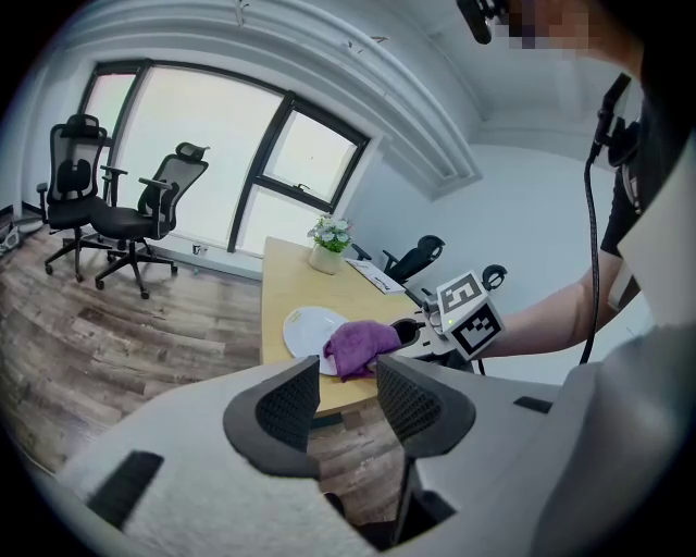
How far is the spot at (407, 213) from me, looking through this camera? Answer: Approximately 186.5 centimeters.
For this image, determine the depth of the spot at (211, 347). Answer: Approximately 75.9 centimeters.
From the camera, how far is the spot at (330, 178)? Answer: Approximately 164.2 centimeters.
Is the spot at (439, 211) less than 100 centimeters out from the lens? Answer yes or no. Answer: No.
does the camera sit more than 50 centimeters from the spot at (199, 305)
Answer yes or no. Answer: Yes.
